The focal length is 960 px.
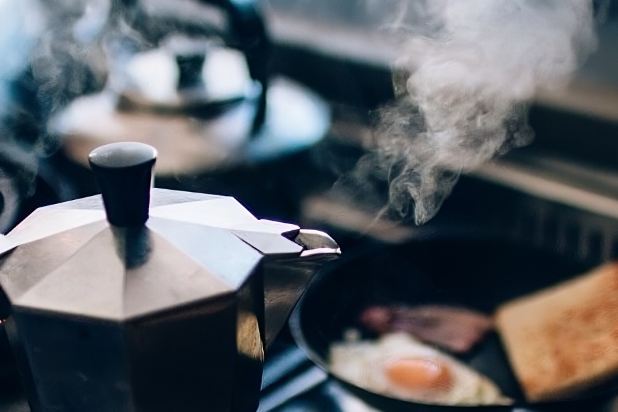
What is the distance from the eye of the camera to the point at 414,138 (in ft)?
3.45

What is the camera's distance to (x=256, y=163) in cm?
81

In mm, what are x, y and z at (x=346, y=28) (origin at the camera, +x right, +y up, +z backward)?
(47, 219, -1200)

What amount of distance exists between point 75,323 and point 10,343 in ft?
0.22

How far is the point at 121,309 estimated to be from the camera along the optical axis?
41 centimetres

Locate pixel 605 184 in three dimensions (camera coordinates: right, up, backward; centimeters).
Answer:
(28, 2, -91)

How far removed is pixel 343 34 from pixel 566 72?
0.30 meters

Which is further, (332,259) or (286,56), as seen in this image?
(286,56)

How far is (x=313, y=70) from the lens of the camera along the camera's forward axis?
116 cm

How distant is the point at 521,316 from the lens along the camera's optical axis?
795 mm

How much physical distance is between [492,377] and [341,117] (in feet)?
1.38

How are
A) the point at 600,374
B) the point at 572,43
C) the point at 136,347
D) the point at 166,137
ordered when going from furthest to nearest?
the point at 572,43, the point at 166,137, the point at 600,374, the point at 136,347

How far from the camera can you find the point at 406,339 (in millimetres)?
818

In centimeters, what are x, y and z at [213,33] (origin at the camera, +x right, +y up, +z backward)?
(-11, 20, -114)

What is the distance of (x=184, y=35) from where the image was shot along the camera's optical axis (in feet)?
3.99

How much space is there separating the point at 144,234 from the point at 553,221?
0.56 metres

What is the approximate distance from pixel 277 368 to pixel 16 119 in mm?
521

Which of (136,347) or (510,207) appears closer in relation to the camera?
(136,347)

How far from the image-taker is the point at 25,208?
791 millimetres

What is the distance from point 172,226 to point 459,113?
1.95ft

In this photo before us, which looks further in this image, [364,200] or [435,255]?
[364,200]

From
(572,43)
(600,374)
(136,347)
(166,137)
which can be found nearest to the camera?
(136,347)

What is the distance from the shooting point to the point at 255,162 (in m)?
0.81
